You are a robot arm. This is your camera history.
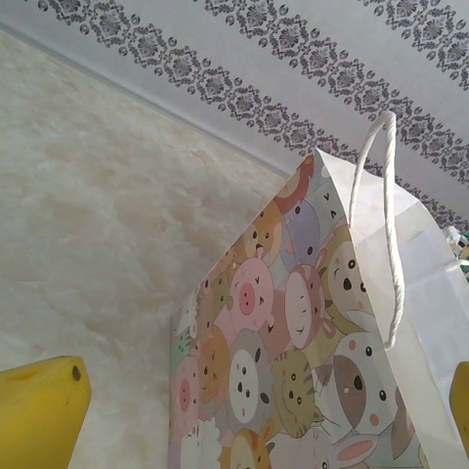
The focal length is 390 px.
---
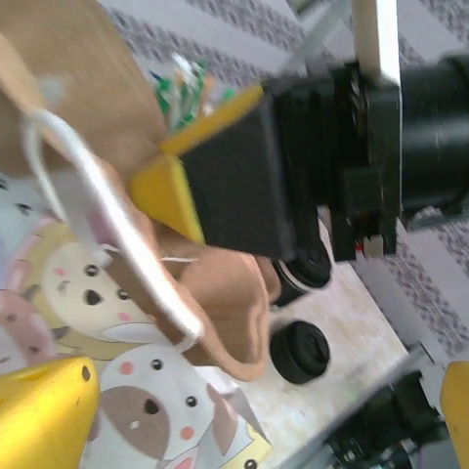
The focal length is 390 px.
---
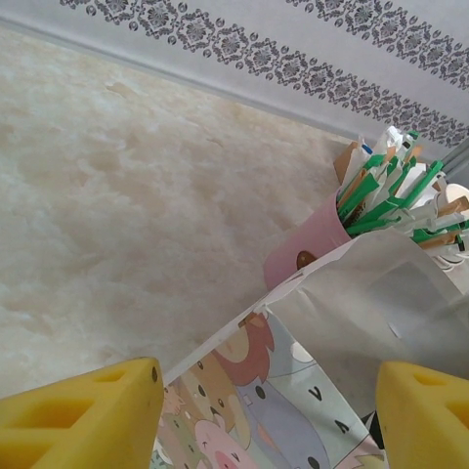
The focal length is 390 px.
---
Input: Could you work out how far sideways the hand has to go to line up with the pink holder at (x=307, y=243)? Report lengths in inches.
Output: right by 1.7
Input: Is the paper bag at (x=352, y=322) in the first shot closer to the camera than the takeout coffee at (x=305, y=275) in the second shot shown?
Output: Yes
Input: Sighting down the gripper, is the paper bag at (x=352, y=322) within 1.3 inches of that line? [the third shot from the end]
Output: No
